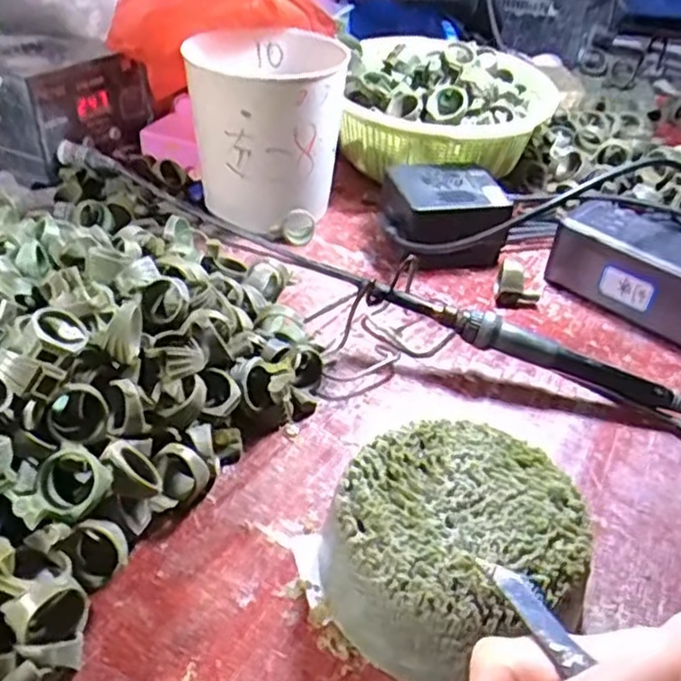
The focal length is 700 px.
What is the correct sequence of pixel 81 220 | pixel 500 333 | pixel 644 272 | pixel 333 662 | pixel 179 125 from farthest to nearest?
pixel 179 125 > pixel 81 220 > pixel 644 272 > pixel 500 333 > pixel 333 662

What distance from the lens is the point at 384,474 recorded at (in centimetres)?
29.4

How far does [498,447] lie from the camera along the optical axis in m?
0.306

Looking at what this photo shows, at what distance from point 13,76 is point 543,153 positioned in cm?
43.2

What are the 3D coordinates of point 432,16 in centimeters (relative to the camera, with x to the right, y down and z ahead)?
(10.2, -36.0, 77.9)

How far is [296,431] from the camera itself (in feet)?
1.210

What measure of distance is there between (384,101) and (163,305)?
29.0 centimetres

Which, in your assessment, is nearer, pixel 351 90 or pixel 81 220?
pixel 81 220

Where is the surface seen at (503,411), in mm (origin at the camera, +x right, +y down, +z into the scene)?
(93, 40, 398)

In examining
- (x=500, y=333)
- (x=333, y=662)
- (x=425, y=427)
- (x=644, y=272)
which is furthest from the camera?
(x=644, y=272)

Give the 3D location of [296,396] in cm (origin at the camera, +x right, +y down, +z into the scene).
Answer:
(-2.4, 3.0, 38.1)

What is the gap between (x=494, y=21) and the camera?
26.87 inches

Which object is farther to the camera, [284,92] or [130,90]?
[130,90]

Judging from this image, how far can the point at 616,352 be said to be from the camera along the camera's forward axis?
17.44 inches

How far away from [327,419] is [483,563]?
141 mm

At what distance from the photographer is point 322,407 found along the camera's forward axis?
0.385 meters

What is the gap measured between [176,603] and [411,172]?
0.337 meters

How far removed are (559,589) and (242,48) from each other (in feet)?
1.484

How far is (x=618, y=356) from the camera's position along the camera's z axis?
1.447 feet

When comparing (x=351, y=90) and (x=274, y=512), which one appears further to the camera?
(x=351, y=90)

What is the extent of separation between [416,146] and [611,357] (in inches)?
8.55

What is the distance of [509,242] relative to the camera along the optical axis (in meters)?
0.526

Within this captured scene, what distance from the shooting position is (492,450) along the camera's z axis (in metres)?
0.305
